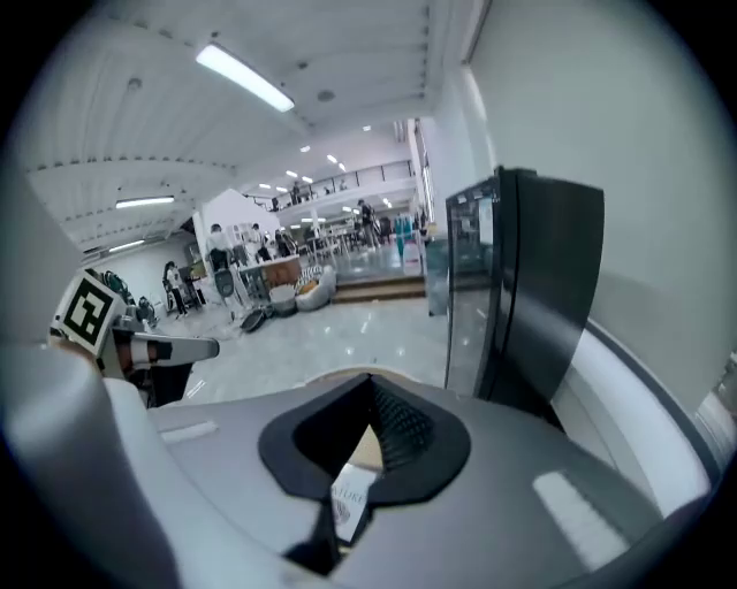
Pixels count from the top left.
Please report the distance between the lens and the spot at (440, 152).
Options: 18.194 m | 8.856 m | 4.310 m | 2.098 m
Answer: 2.098 m
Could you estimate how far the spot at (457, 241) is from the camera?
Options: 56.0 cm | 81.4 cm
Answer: 56.0 cm
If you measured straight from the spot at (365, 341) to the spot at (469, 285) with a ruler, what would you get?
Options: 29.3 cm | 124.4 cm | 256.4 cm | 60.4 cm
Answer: 124.4 cm
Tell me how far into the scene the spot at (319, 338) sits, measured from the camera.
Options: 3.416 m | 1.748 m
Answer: 1.748 m
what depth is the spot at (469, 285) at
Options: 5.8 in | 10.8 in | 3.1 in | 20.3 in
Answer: 20.3 in
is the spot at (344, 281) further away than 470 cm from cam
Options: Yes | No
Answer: No
